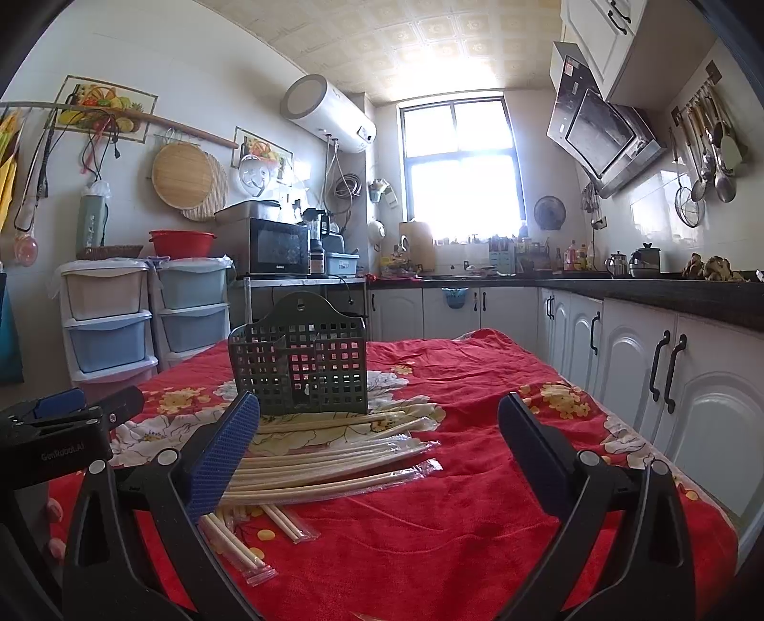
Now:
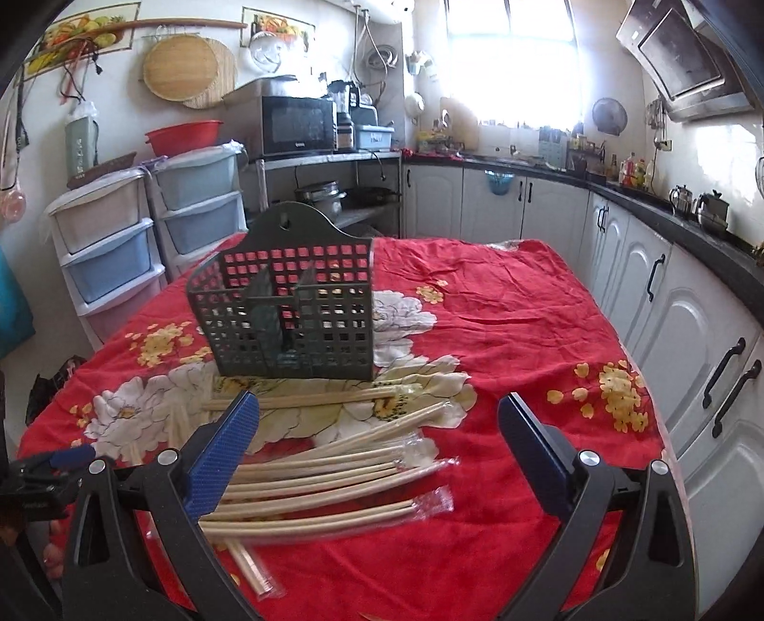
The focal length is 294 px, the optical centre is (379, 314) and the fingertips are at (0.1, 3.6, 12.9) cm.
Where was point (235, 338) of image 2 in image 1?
[261, 383]
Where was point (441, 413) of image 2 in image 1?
[421, 424]
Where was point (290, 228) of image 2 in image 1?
[304, 309]
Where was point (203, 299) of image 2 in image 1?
[241, 350]
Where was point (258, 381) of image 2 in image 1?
[278, 417]
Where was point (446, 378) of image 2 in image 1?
[422, 405]
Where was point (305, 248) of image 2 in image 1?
[314, 325]
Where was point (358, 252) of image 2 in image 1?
[352, 328]
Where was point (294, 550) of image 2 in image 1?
[322, 504]
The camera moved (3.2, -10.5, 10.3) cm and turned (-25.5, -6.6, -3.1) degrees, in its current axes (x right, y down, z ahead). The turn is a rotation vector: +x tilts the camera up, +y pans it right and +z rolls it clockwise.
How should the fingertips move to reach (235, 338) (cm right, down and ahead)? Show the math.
Match in image 1: (261, 383)
Lens distortion: small
Corrected for the turn = (261, 383) rotated by (25.5, 6.6, 3.1) degrees = (299, 244)
Shift in y = 244 − 338 = -94 px
Pixels from centre = 244 − 314 = -70 px
Depth = (focal length × move down − pixels from centre × move ahead) / shift = (294 × (-10.5) − (-70) × 10.3) / (-94) = (-3087 − (-721)) / (-94) = -2366 / (-94) = 25.2 cm
Right of the camera ≈ -13.5 cm
Down from the camera ≈ 2.2 cm
Offset = (right, down, depth) − fingertips = (-13.5, 2.2, 25.2) − (0.1, 3.6, 12.9) = (-13.6, -1.4, 12.3) cm
Between the fingers? no
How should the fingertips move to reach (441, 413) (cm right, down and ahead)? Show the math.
Match in image 1: (421, 424)
Lens distortion: small
Corrected for the turn = (421, 424) rotated by (25.5, 6.6, 3.1) degrees = (451, 292)
Shift in y = 292 − 413 = -121 px
Pixels from centre = 292 − 314 = -22 px
Depth = (focal length × move down − pixels from centre × move ahead) / shift = (294 × (-10.5) − (-22) × 10.3) / (-121) = (-3087 − (-226.6)) / (-121) = -2860.4 / (-121) = 23.6 cm
Right of the camera ≈ 5.2 cm
Down from the camera ≈ 8.4 cm
Offset = (right, down, depth) − fingertips = (5.2, 8.4, 23.6) − (0.1, 3.6, 12.9) = (5.1, 4.8, 10.7) cm
Between the fingers? no
